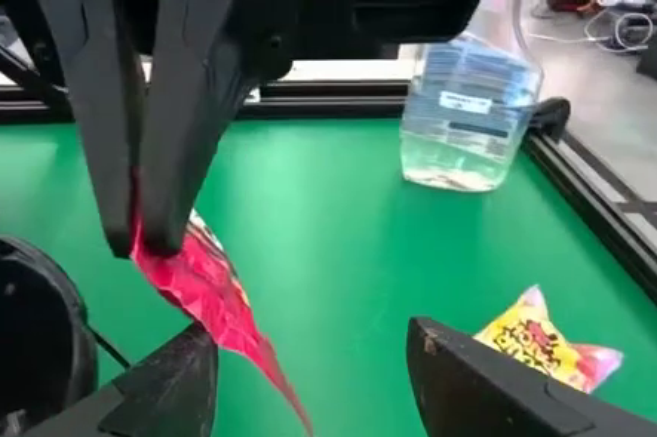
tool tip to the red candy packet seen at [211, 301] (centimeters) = 2.5
